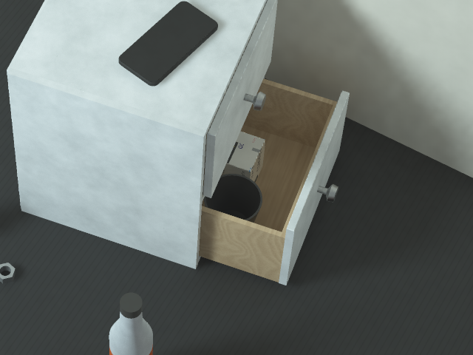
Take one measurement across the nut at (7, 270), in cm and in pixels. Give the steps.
Physical span ≈ 2.9 cm
Opposite edges: (7, 262), (7, 282)
Span in pixels = 282 - 262 = 20 px
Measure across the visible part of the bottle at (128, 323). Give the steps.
Physical span ≈ 4.6 cm
Opposite edges: (114, 323), (148, 323)
Span in pixels = 148 - 114 = 34 px
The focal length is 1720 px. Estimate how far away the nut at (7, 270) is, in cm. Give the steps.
Depth = focal length × physical span / span in pixels = 1720 × 2.9 / 20 = 249.4 cm
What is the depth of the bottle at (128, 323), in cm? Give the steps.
Depth = focal length × physical span / span in pixels = 1720 × 4.6 / 34 = 232.7 cm
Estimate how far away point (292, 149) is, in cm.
268.1
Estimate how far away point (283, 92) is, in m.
2.60
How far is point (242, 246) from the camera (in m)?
2.50
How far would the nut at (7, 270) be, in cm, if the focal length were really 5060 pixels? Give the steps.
Depth = focal length × physical span / span in pixels = 5060 × 2.9 / 20 = 733.7 cm
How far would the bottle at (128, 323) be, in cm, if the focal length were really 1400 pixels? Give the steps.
Depth = focal length × physical span / span in pixels = 1400 × 4.6 / 34 = 189.4 cm
